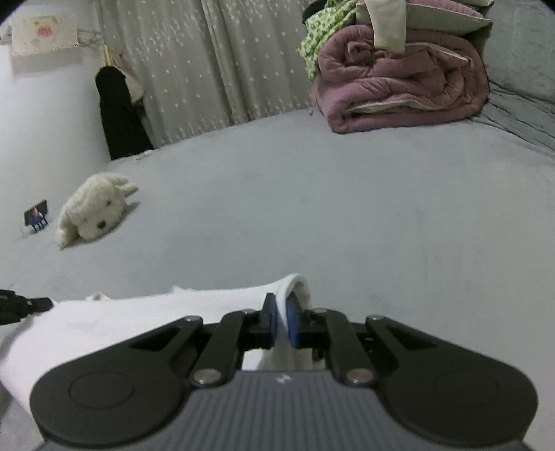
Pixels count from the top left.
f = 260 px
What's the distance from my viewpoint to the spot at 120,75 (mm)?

1717mm

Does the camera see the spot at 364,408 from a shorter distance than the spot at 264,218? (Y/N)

Y

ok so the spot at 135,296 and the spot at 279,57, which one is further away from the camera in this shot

the spot at 279,57

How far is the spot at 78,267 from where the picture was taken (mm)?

349mm

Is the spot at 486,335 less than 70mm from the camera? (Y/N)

N

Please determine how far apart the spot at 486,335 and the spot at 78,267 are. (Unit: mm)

548mm

